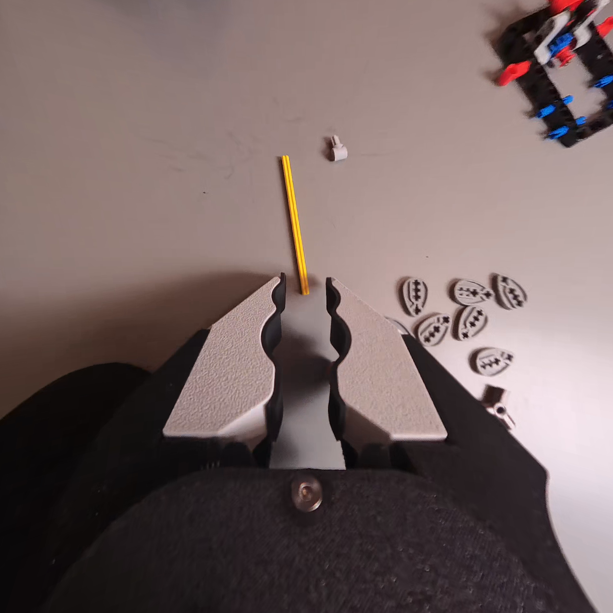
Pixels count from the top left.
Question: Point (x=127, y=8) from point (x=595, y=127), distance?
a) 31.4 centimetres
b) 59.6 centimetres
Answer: a

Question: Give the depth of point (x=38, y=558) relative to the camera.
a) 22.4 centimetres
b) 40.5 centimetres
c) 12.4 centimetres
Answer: c

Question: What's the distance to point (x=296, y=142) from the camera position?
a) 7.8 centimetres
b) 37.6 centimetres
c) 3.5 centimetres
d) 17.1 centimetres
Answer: d

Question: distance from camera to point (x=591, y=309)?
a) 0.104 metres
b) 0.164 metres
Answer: b

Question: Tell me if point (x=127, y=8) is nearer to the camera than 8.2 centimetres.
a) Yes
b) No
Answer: b

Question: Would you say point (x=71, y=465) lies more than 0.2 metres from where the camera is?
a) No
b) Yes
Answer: a

